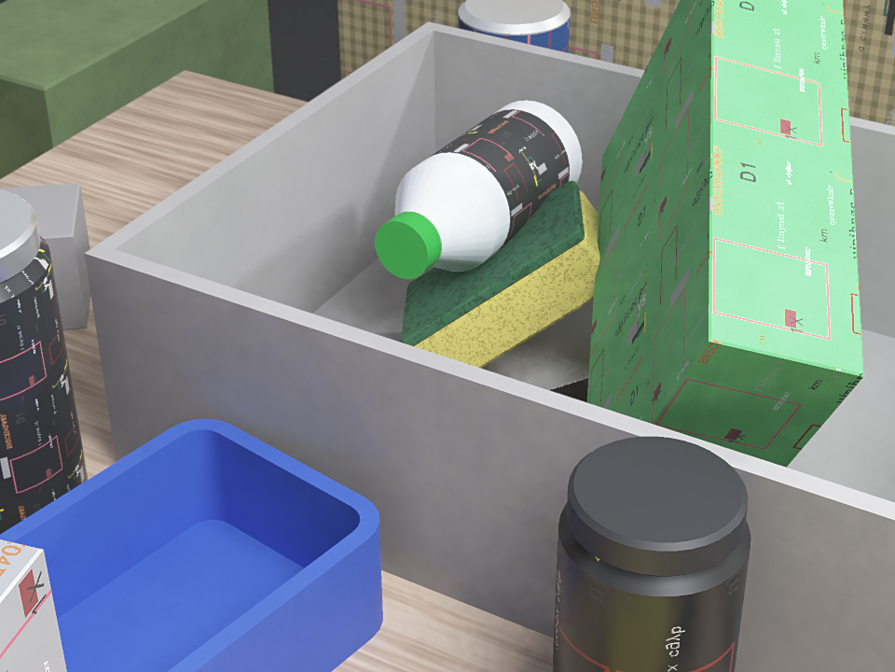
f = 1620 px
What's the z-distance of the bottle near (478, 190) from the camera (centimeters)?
About 78.7 cm
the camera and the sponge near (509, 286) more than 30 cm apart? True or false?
True
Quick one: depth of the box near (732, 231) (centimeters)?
About 61.2 cm
